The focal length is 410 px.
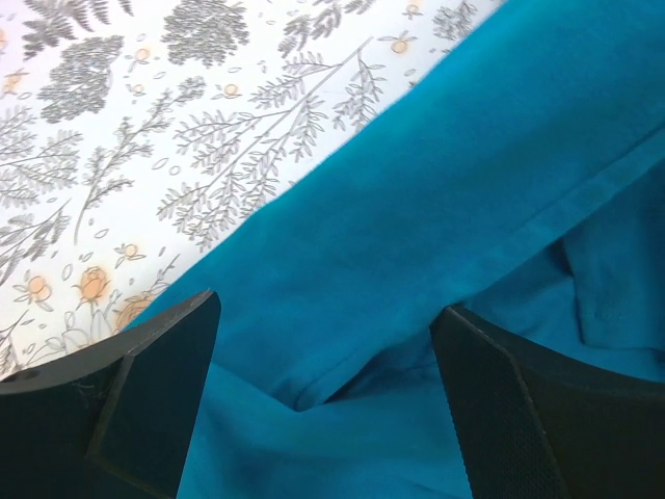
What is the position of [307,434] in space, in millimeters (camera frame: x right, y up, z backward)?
(-7, -76, -172)

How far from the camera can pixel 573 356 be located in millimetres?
191

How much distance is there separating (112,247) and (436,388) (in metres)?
0.200

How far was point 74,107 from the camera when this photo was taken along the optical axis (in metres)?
0.270

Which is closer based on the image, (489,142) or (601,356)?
(489,142)

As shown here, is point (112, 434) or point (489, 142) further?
point (489, 142)

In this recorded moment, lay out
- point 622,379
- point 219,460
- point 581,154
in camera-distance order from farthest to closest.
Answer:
1. point 219,460
2. point 581,154
3. point 622,379

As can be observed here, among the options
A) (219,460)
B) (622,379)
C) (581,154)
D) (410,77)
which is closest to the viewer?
(622,379)

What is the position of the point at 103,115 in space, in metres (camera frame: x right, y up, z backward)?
(-0.145, 0.090, -0.265)

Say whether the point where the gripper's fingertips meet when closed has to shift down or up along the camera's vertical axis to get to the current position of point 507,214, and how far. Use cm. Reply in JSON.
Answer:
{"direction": "up", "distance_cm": 3.0}

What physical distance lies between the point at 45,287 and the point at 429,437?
0.235 meters

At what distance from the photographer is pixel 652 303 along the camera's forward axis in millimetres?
181

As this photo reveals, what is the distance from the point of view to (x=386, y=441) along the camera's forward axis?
7.00 inches

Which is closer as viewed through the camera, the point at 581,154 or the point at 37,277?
the point at 581,154

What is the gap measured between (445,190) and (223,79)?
0.632ft

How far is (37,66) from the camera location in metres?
0.282

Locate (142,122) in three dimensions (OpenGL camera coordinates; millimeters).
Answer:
(-117, 84, -260)

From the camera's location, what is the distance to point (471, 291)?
12.9 cm

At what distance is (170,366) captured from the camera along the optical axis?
10.6cm

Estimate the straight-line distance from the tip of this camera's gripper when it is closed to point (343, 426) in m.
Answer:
0.063

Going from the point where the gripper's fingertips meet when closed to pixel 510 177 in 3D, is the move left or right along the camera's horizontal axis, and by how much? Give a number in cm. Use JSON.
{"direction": "right", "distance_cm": 5.5}

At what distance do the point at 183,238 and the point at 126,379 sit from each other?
16.6 centimetres

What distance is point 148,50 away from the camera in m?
0.271

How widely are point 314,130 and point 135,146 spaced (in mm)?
115

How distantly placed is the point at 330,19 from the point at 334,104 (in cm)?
6.1

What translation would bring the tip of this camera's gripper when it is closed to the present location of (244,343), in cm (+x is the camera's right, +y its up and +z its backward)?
(-3.2, -2.0, -2.2)

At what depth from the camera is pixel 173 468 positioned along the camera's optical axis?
0.108 metres
